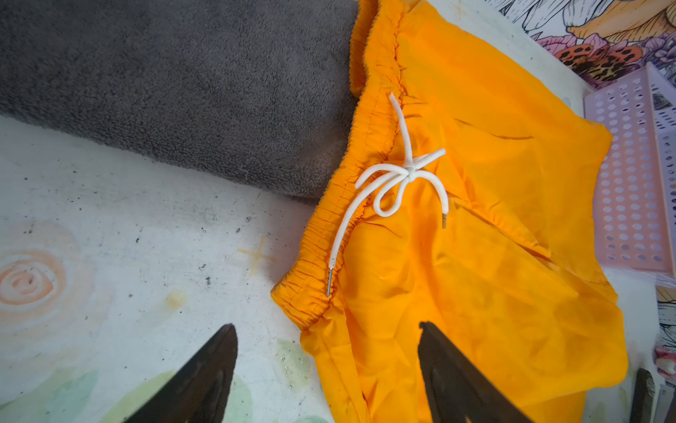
Answer right or left: where is the white drawstring at (x=402, y=175) relative to the dark grey terry towel at (x=212, y=85) in the photo?

right

To land on the white drawstring at (x=402, y=175), should the dark grey terry towel at (x=212, y=85) move up or down on screen?

down

